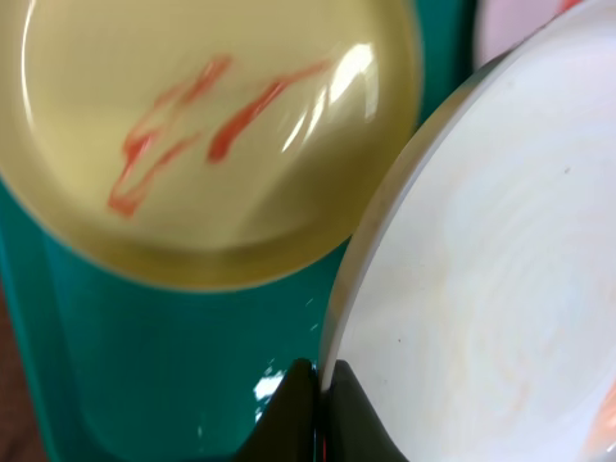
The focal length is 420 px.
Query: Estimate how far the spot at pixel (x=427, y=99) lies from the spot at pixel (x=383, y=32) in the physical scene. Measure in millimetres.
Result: About 40 mm
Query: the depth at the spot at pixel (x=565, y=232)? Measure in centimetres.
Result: About 10.8 cm
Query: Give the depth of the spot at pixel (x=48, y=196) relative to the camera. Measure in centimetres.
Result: About 18.6 cm
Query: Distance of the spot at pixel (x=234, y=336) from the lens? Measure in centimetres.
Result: About 21.9 cm
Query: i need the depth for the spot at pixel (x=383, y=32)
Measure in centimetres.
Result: About 19.1 cm
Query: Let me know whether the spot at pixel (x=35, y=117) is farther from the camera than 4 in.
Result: Yes
